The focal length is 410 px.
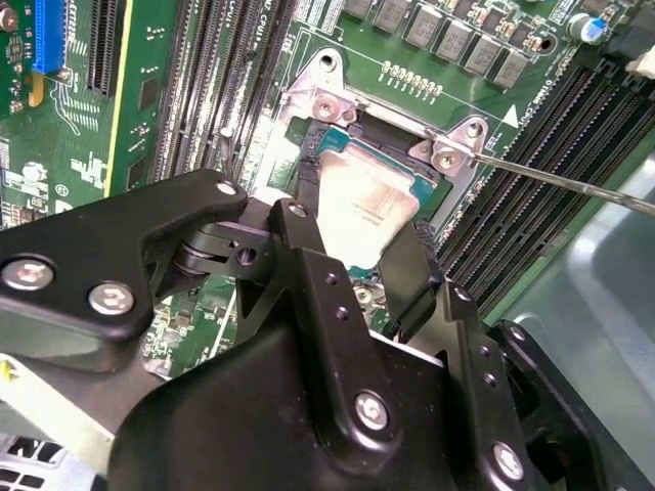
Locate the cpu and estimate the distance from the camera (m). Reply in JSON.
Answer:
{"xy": [360, 194], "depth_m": 0.148}

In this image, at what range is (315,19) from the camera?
12.6 centimetres

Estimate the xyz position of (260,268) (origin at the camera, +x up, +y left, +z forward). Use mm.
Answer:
(-7, 18, 112)

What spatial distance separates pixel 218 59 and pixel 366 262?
3.56 inches

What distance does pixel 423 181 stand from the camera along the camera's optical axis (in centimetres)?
14.7

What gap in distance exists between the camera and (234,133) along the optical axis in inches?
5.76

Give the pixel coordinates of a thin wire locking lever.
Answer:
(553, 180)

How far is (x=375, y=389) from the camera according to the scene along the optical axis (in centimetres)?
6.6

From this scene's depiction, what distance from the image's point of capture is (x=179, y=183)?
0.321 ft

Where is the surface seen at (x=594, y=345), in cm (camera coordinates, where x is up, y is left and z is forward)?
(-3.6, -9.5, 14.3)

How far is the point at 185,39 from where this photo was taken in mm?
129

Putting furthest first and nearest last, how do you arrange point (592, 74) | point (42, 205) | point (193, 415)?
point (42, 205) > point (592, 74) > point (193, 415)

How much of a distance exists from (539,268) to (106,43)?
18.2 cm

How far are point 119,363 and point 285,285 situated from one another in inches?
1.49

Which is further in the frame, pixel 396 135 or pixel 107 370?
pixel 396 135

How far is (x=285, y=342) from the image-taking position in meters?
0.07

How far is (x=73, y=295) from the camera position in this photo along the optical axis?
60mm
